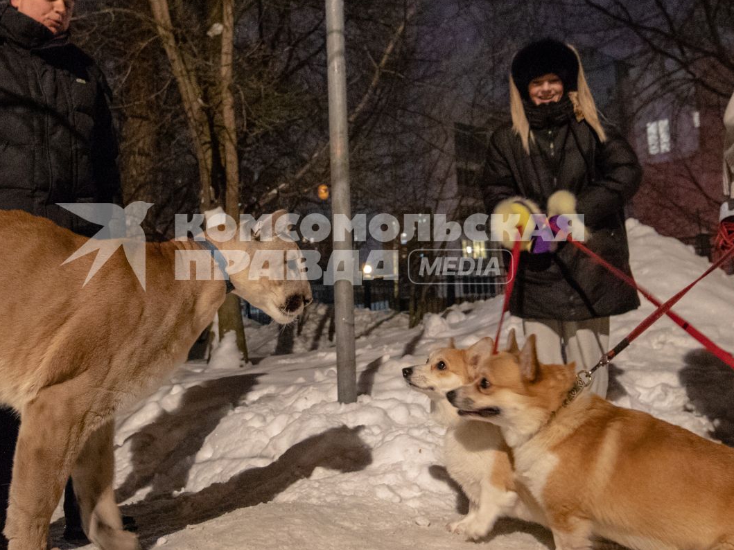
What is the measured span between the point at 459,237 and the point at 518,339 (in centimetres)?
954

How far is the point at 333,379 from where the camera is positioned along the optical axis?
21.2ft

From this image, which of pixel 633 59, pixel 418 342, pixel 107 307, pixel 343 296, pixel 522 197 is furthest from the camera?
pixel 633 59

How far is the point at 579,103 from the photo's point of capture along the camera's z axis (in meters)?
4.74

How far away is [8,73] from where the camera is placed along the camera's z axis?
3.72m

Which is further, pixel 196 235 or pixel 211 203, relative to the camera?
pixel 211 203

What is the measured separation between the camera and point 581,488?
3.49 m

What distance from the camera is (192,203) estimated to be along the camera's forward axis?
1178 centimetres

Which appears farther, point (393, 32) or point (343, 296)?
point (393, 32)

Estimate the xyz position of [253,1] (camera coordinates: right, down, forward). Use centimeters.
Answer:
(-147, -353, 953)

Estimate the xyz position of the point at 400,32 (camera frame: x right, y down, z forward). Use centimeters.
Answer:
(40, -300, 926)

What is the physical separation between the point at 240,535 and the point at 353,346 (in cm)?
225

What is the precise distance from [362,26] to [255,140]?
86.7 inches

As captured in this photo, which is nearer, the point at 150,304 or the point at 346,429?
the point at 150,304

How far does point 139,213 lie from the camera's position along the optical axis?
771 cm

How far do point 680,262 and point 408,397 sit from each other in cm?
520

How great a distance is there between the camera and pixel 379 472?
15.5ft

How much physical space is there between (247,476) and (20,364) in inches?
87.3

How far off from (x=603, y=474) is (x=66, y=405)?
238cm

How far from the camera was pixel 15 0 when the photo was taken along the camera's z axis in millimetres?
3829

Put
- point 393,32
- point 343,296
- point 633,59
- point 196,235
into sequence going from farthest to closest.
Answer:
point 633,59
point 393,32
point 343,296
point 196,235

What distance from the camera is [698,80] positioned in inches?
555

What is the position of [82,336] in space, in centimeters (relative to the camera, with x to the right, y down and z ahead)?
(-126, 27, 327)
